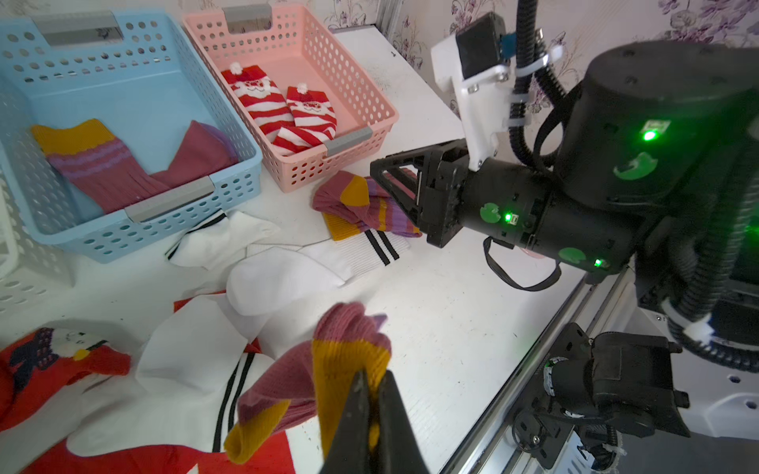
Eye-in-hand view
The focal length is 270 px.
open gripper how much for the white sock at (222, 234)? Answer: Approx. 0.053 meters.
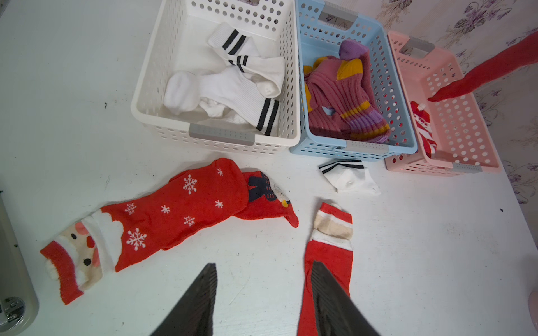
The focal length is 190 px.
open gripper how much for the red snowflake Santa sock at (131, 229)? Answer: Approx. 0.071 meters.
